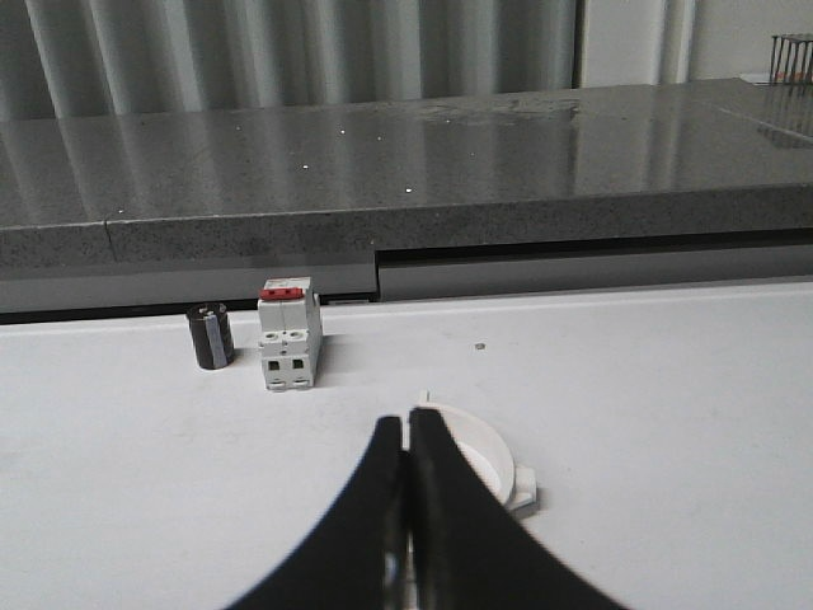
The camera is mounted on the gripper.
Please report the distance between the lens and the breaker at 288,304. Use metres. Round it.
0.45 metres.
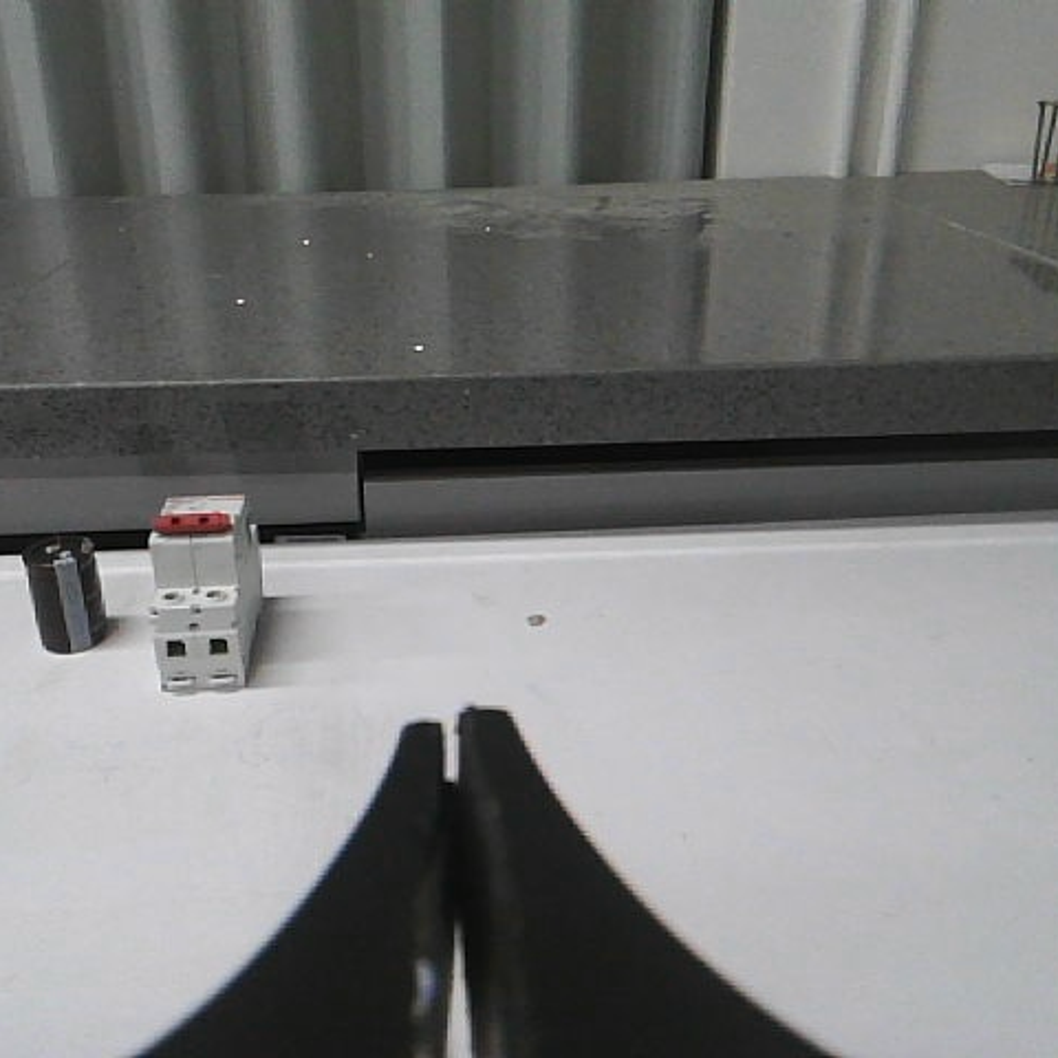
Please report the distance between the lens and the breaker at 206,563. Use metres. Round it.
0.45 metres.
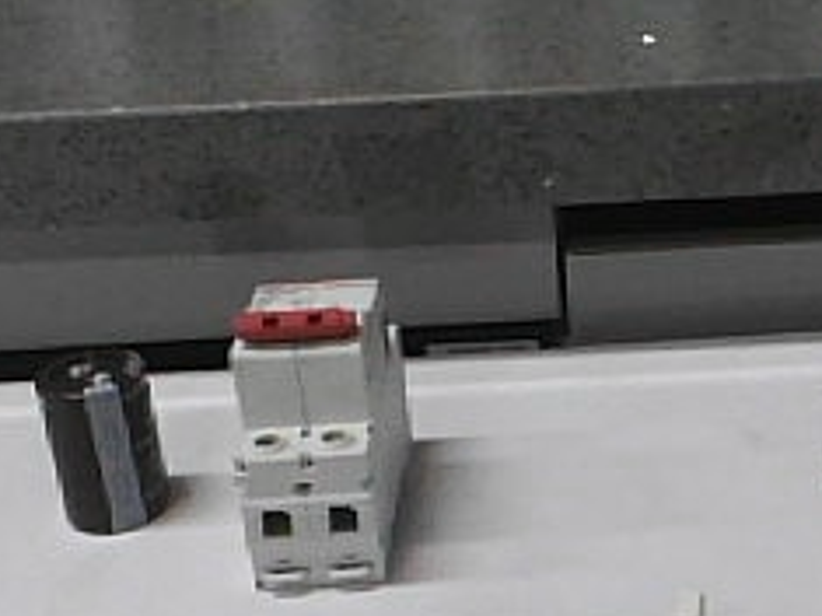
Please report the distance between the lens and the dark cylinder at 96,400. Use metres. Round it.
0.47 metres.
